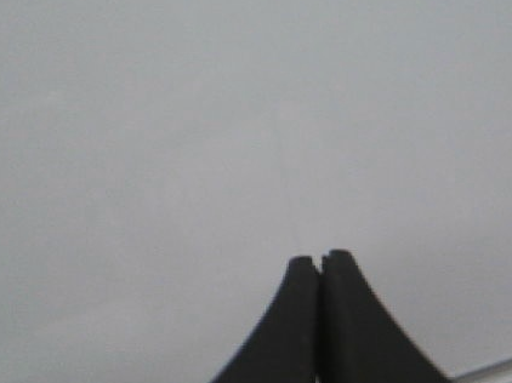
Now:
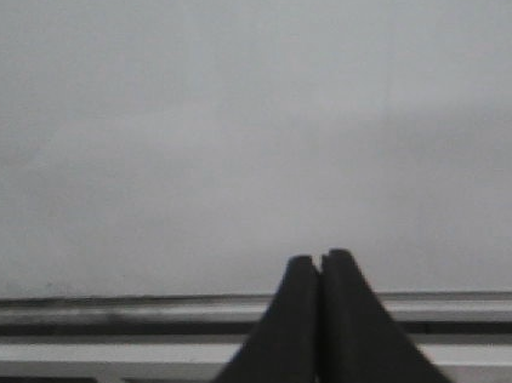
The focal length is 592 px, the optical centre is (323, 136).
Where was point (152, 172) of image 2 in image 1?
[37, 352]
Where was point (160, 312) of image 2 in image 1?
out of view
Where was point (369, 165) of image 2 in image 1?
[245, 287]
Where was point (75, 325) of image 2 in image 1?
out of view
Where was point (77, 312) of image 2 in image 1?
out of view
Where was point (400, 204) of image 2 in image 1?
hidden
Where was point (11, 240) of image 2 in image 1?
out of view
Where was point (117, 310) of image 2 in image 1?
out of view
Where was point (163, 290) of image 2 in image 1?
out of view
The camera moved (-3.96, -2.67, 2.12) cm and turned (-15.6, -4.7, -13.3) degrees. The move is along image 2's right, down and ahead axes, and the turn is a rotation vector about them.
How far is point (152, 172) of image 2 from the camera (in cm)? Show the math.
In image 1: (37, 352)
Lens distortion: small
Corrected for the turn = (37, 352) rotated by (15.6, 4.7, 13.3) degrees = (85, 120)
Disparity in x = 85 - 152 = -67 px
Pixels from centre = 85 - 323 = -238 px
Depth = (focal length * move right - pixels from centre * move ahead) / disparity = (592 * (-3.96) - (-238) * 2.12) / (-67) = (-2344.32 - (-504.56)) / (-67) = -1839.76 / (-67) = 27.5 cm
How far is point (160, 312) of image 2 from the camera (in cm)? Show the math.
In image 1: out of view, so can't triangulate
Depth: about 33.7 cm
